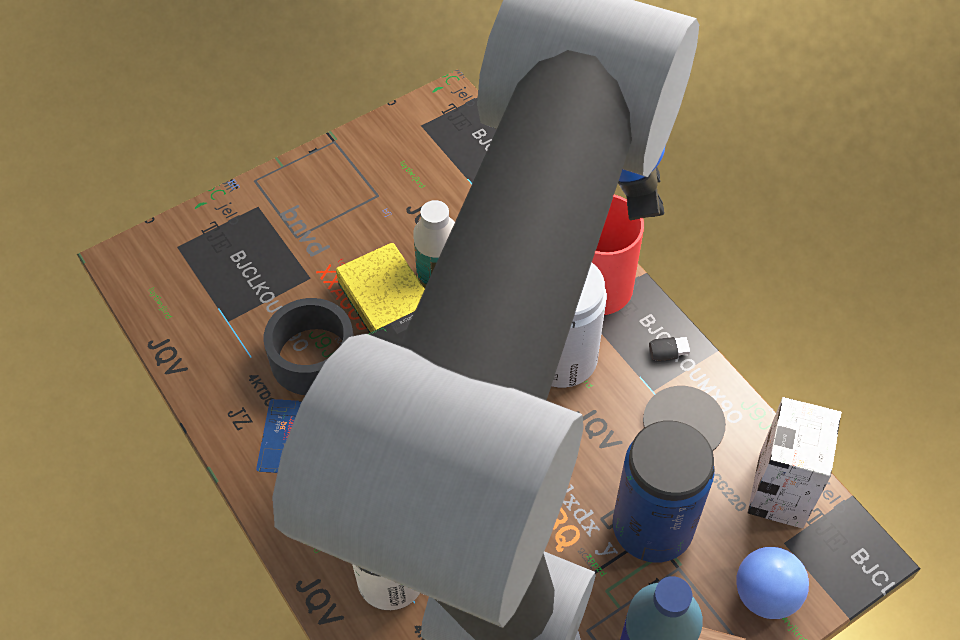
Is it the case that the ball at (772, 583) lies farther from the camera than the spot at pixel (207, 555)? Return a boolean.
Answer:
false
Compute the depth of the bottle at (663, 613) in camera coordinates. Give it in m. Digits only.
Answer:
0.97
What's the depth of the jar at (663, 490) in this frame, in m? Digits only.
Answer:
1.06
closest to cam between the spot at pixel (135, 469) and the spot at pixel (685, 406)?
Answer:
spot at pixel (685, 406)
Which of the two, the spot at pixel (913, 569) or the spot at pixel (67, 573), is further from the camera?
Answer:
spot at pixel (67, 573)
